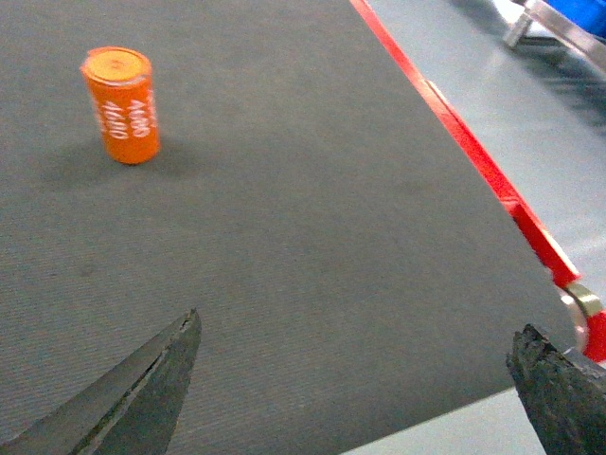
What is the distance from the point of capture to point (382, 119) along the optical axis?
0.43 metres

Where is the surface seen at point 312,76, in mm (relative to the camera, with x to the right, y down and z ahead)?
(4, -191, 455)

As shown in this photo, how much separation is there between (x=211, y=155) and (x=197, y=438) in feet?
0.74

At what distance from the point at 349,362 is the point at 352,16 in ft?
1.79

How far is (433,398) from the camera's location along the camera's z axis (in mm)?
256

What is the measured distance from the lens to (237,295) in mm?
260

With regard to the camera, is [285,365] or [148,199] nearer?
[285,365]

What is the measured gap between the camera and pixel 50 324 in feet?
0.73

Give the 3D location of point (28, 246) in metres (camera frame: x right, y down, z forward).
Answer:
(-0.187, 0.009, 0.248)

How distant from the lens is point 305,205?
323mm

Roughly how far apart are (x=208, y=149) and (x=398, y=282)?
0.661ft

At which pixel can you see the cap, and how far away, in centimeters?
(117, 64), 26.1 centimeters

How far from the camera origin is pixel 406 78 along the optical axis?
50.5 centimetres

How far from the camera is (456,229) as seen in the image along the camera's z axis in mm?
345

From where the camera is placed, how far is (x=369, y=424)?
0.783 feet

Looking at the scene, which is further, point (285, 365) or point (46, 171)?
point (46, 171)

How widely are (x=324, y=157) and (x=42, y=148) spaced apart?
23.9cm

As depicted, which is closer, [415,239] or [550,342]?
[550,342]
